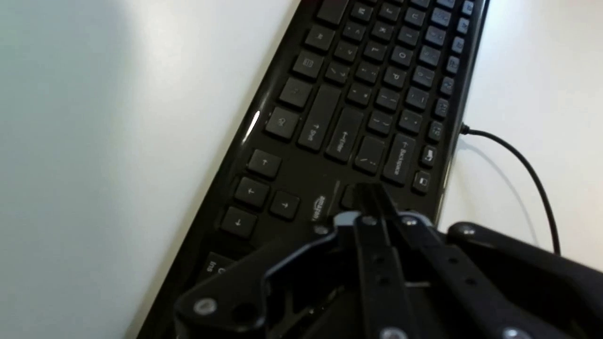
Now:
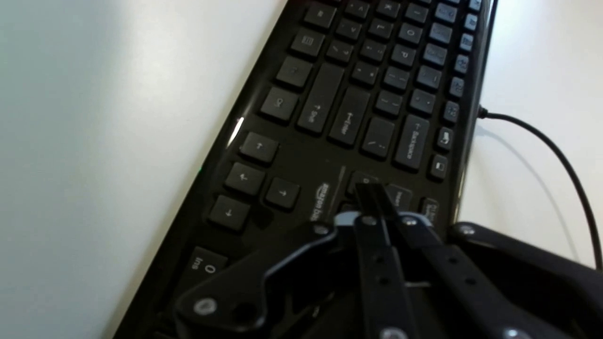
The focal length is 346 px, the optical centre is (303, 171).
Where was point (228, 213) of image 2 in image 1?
[237, 223]
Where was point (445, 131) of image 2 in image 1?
[429, 148]
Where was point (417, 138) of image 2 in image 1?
[404, 155]
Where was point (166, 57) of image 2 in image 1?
[178, 76]
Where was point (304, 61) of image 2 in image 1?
[305, 82]
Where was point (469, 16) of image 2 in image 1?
[456, 39]
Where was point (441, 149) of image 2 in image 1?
[425, 166]
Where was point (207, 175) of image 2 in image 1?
[218, 188]
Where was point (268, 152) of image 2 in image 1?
[272, 168]
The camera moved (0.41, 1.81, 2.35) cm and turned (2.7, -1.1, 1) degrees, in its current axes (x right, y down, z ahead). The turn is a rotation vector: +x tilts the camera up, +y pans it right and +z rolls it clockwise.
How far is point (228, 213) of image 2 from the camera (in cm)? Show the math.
Same point in image 1: (237, 223)
Lens distortion: small
Corrected for the turn = (237, 223) rotated by (-2.7, 1.1, -1) degrees = (244, 241)
Shift in y = 241 - 213 = 28 px
Pixels from centre = 241 - 171 = 70 px
Depth = (focal length * move down - pixels from centre * move ahead) / shift = (346 * 1.81 - 70 * 2.35) / 28 = (626.26 - 164.5) / 28 = 461.76 / 28 = 16.5 cm
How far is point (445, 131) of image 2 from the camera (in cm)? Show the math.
Same point in image 1: (429, 148)
Lens distortion: small
Corrected for the turn = (429, 148) rotated by (-2.7, 1.1, -1) degrees = (436, 162)
Shift in y = 162 - 131 = 31 px
Pixels from centre = 162 - 171 = -9 px
Depth = (focal length * move down - pixels from centre * move ahead) / shift = (346 * 1.81 - (-9) * 2.35) / 31 = (626.26 - (-21.15)) / 31 = 647.41 / 31 = 20.9 cm
